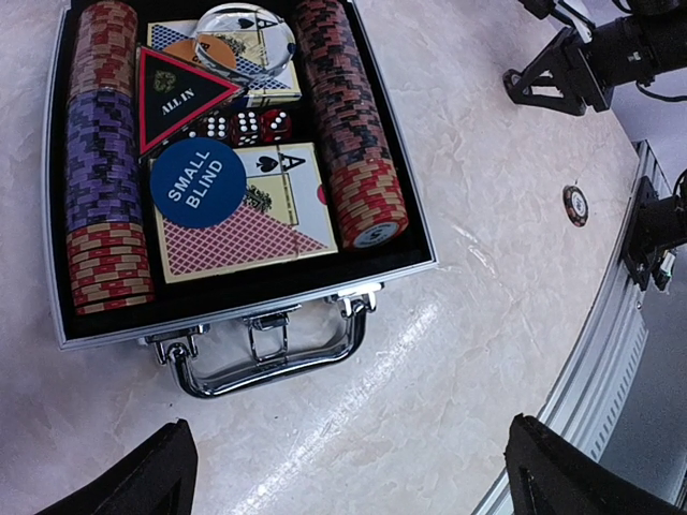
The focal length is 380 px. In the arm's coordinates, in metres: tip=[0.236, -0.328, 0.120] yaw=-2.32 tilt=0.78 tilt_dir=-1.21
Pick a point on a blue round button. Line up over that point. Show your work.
Blue round button: pixel (199, 182)
Spot straight below the gripper: (266, 395)
Gap right in the picture ≈ -0.041 m
Gap up in the picture ≈ 0.105 m
Picture right, in the arm's axes = (cos(yaw), sin(yaw)) = (cos(-2.32), sin(-2.32)) = (-0.681, -0.732)
Picture up, in the arm's axes = (-sin(yaw), cos(yaw)) = (0.732, -0.681)
Move = gap right · picture right + gap up · picture up = -0.041 · (-0.681, -0.732) + 0.105 · (0.732, -0.681) = (0.105, -0.041) m
New position = tip + move = (0.236, -0.328) + (0.105, -0.041) = (0.341, -0.369) m
Distance to move = √(0.105² + (-0.041)²) = 0.113 m
Lined up before the move (within 0.02 m)? 0.113 ≥ 0.02, so no
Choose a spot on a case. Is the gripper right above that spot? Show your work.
Case: pixel (261, 295)
Spot straight below the gripper: (266, 395)
Gap right in the picture ≈ -0.009 m
Gap up in the picture ≈ 0.052 m
Picture right, in the arm's axes = (cos(yaw), sin(yaw)) = (cos(-2.32), sin(-2.32)) = (-0.681, -0.732)
Picture up, in the arm's axes = (-sin(yaw), cos(yaw)) = (0.732, -0.681)
Move = gap right · picture right + gap up · picture up = -0.009 · (-0.681, -0.732) + 0.052 · (0.732, -0.681) = (0.044, -0.029) m
New position = tip + move = (0.236, -0.328) + (0.044, -0.029) = (0.280, -0.357) m
Distance to move = √(0.044² + (-0.029)²) = 0.053 m
Lined up (within 0.02 m)? 0.053 ≥ 0.02, so no
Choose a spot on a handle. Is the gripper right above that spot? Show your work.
Handle: pixel (263, 370)
Spot straight below the gripper: (266, 395)
Gap right in the picture ≈ -0.003 m
Gap up in the picture ≈ 0.015 m
Picture right, in the arm's axes = (cos(yaw), sin(yaw)) = (cos(-2.32), sin(-2.32)) = (-0.681, -0.732)
Picture up, in the arm's axes = (-sin(yaw), cos(yaw)) = (0.732, -0.681)
Move = gap right · picture right + gap up · picture up = -0.003 · (-0.681, -0.732) + 0.015 · (0.732, -0.681) = (0.013, -0.008) m
New position = tip + move = (0.236, -0.328) + (0.013, -0.008) = (0.249, -0.336) m
Distance to move = √(0.013² + (-0.008)²) = 0.015 m
Lined up (within 0.02 m)? 0.015 < 0.02, so yes
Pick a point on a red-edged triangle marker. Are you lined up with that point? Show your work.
Red-edged triangle marker: pixel (177, 91)
Spot straight below the gripper: (266, 395)
Gap right in the picture ≈ -0.060 m
Gap up in the picture ≈ 0.151 m
Picture right, in the arm's axes = (cos(yaw), sin(yaw)) = (cos(-2.32), sin(-2.32)) = (-0.681, -0.732)
Picture up, in the arm's axes = (-sin(yaw), cos(yaw)) = (0.732, -0.681)
Move = gap right · picture right + gap up · picture up = -0.060 · (-0.681, -0.732) + 0.151 · (0.732, -0.681) = (0.151, -0.059) m
New position = tip + move = (0.236, -0.328) + (0.151, -0.059) = (0.387, -0.387) m
Distance to move = √(0.151² + (-0.059)²) = 0.162 m
Lined up (within 0.02 m)? 0.162 ≥ 0.02, so no
